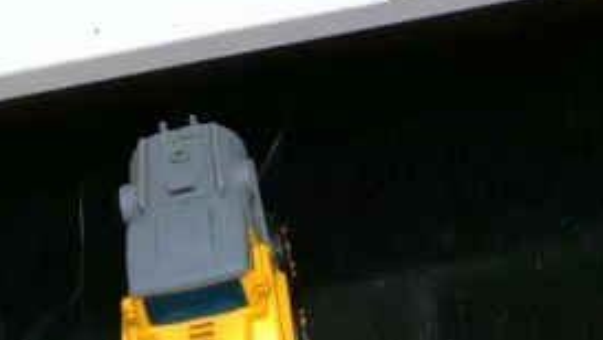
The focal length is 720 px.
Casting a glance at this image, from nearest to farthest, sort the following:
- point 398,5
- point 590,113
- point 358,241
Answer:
point 398,5
point 358,241
point 590,113

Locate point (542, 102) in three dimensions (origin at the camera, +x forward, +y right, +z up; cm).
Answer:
(38.2, 12.6, 3.6)

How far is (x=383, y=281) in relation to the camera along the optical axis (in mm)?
307

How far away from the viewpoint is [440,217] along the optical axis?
0.330m

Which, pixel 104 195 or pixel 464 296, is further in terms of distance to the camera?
pixel 104 195

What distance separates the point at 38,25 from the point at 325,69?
18.0cm

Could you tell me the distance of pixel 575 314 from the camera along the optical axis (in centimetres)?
28.3

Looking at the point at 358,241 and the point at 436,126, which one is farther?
the point at 436,126

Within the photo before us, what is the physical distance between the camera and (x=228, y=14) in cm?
29.9

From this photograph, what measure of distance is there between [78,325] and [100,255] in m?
0.040

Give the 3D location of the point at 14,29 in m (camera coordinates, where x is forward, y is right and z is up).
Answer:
(0.317, -0.132, 0.064)

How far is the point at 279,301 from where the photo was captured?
0.256 meters

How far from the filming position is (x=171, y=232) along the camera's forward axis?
263 mm

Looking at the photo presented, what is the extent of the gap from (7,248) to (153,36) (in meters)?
0.139

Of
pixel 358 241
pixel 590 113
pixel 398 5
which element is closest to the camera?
pixel 398 5

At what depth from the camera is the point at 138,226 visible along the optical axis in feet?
0.879

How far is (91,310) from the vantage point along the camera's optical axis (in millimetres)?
314

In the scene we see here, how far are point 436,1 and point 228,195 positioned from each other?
0.118 metres

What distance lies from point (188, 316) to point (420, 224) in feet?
0.405

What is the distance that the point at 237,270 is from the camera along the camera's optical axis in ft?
0.806

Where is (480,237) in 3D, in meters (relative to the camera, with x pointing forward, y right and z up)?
(0.318, 0.076, -0.028)

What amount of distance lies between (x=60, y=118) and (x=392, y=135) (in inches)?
8.06
